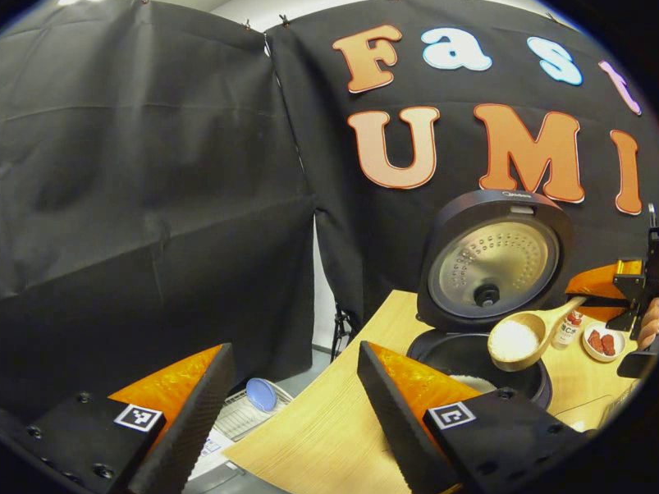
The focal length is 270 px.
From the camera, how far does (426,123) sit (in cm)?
73.9

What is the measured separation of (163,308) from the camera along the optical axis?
0.537 m

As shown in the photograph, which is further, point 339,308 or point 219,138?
point 339,308

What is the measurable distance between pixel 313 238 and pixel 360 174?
1.296 feet

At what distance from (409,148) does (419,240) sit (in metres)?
0.367

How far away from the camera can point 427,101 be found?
70.1 centimetres

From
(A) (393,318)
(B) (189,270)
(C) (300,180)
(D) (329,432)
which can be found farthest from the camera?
(C) (300,180)

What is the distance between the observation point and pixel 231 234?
726mm

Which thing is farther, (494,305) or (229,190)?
(229,190)

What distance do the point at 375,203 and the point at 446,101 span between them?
52.2cm

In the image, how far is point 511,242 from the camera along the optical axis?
0.297 meters

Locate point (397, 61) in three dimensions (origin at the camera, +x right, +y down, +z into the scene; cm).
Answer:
(27.8, -74.0, 69.3)

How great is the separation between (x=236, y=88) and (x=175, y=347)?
0.987 metres

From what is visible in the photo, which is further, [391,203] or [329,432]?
[391,203]

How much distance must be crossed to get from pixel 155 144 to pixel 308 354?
4.736 feet

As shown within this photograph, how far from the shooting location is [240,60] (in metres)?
0.749

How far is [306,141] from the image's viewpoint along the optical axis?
102.6 centimetres

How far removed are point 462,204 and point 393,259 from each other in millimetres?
767

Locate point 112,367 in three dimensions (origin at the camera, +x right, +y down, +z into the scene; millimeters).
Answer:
(-506, 341, 402)

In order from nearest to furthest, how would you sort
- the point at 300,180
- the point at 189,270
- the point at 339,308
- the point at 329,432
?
1. the point at 329,432
2. the point at 189,270
3. the point at 300,180
4. the point at 339,308

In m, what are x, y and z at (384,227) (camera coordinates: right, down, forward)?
(0.218, -0.085, 1.016)

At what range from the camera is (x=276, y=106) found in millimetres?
930

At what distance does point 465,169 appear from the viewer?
28.24 inches
